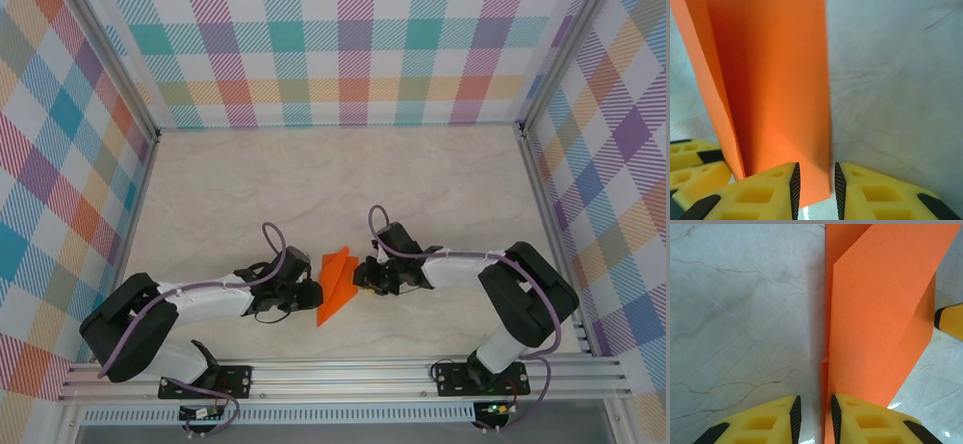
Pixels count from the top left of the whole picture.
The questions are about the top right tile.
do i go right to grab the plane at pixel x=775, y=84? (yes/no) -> no
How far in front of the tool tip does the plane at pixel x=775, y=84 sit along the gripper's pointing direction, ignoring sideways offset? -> 2.7 cm
